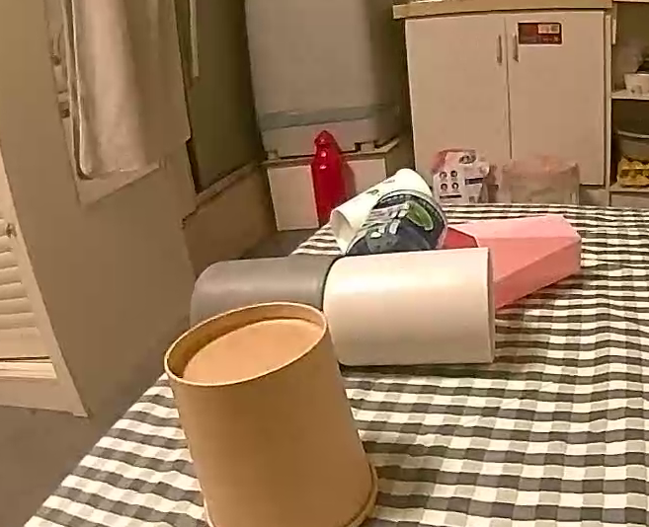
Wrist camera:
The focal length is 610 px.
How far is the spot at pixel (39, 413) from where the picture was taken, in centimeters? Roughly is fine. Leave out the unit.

145

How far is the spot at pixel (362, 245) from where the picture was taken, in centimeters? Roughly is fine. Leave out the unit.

43

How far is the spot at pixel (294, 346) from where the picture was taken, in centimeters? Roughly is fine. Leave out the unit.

26

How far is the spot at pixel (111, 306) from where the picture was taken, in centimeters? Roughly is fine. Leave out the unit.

151

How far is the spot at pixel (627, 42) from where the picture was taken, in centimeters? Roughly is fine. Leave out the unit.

197

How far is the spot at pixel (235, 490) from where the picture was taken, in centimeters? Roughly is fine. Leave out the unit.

24

